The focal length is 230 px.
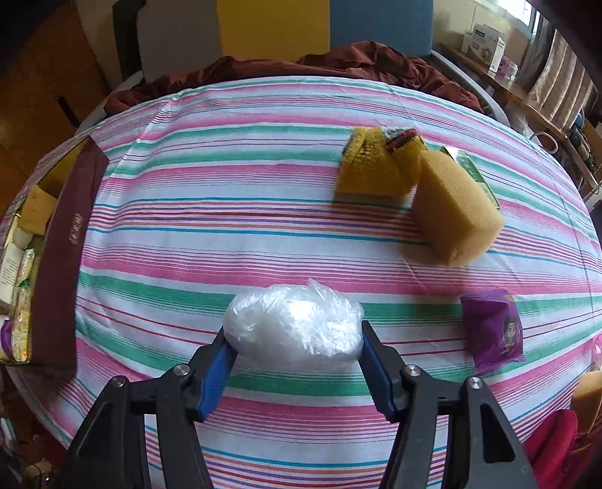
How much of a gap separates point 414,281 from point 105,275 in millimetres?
245

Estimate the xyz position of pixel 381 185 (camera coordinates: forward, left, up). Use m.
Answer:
(0.156, -0.063, 0.057)

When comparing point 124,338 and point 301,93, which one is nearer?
point 124,338

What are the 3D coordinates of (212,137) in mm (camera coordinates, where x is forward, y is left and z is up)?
(211, 90, 134)

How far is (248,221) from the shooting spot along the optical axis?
0.165m

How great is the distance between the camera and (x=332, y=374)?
0.396 feet

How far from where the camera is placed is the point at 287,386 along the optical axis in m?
0.118

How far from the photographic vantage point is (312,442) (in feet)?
0.337

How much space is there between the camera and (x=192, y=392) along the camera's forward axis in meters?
0.066

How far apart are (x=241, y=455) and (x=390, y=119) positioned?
34.0 centimetres

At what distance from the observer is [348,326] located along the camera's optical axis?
0.100m

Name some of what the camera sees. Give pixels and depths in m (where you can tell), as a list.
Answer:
- yellow sponge (455,211): 0.108 m
- striped cloth (226,233): 0.161 m
- clear plastic bag wad (295,325)

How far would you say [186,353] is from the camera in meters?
0.126

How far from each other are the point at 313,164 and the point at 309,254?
3.38 inches

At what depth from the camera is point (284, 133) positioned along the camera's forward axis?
20.7cm

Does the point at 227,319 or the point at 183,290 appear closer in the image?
the point at 227,319

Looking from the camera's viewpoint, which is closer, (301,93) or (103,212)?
(103,212)

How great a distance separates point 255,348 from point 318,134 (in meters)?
0.203
